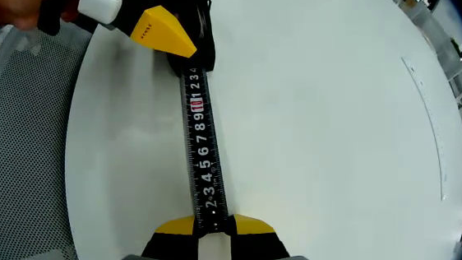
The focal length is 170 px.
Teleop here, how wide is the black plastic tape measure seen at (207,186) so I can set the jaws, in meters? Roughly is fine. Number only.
0.02
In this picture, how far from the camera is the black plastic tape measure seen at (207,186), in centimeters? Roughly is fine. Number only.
12
